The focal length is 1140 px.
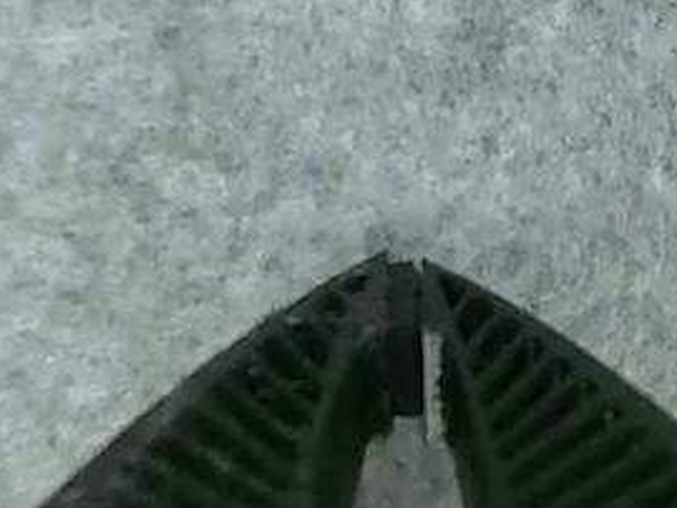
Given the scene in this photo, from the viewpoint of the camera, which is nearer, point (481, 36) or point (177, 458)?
point (177, 458)

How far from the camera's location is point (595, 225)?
14.3 centimetres

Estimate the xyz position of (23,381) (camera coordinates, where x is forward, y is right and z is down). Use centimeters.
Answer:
(13.5, -3.4, 1.4)

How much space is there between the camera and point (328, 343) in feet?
0.39

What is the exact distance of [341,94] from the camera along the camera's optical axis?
0.446 ft

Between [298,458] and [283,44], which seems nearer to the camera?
[298,458]

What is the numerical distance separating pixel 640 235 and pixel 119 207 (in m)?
0.06

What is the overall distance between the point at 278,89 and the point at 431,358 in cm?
3.7

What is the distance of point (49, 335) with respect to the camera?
5.31 inches

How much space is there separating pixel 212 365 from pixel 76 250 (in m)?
0.03

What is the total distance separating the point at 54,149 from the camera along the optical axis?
0.13 m

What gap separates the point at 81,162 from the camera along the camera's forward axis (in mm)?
133

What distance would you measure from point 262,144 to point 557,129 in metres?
0.04

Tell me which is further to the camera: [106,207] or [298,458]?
[106,207]

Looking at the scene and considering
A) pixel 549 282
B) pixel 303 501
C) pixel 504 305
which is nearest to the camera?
pixel 303 501

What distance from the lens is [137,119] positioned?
5.24 inches

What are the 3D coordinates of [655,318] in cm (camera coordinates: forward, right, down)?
(14.6, 4.1, 0.9)

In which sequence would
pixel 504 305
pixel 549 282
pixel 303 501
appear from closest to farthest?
pixel 303 501, pixel 504 305, pixel 549 282

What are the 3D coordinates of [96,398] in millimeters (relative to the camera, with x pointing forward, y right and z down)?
(137, -27, 16)

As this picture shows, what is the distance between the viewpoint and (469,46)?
5.41 inches

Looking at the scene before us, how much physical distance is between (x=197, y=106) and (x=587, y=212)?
0.05 metres

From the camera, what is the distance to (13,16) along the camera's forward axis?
130mm

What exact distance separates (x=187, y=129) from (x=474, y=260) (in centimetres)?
3.8
